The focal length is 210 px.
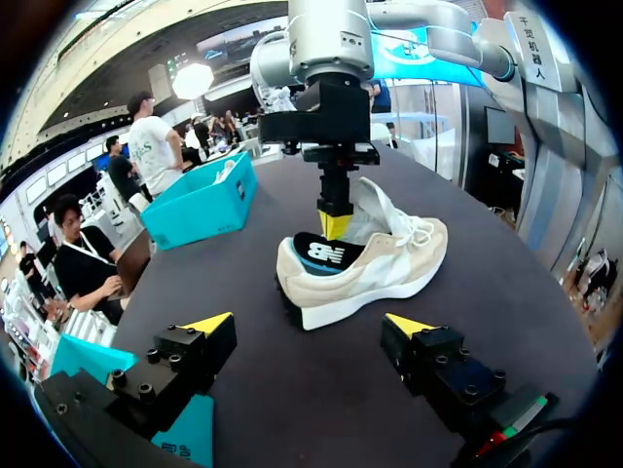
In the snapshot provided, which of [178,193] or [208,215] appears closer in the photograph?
[208,215]

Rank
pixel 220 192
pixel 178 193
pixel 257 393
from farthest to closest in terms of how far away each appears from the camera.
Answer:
1. pixel 178 193
2. pixel 220 192
3. pixel 257 393

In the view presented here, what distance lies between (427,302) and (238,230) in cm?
46.3

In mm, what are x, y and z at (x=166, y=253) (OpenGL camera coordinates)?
(-430, -43, -513)

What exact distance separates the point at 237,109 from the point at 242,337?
20.353ft

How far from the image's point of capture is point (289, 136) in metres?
0.16

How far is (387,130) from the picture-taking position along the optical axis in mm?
1501

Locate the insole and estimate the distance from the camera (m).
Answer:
[320,253], 0.247 m

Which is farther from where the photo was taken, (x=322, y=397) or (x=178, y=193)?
(x=178, y=193)

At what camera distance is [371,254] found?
0.22m

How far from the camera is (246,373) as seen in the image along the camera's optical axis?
0.22m

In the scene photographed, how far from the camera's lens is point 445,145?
4.982ft

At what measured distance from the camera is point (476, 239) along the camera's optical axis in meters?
0.32

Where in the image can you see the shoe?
(384, 262)

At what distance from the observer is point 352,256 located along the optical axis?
25.4cm

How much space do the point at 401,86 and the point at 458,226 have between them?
14.653ft

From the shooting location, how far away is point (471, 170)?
1.39m

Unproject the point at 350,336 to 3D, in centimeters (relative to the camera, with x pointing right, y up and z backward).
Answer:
(5.4, -12.9, -24.7)

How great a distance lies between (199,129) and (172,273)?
12.183 ft
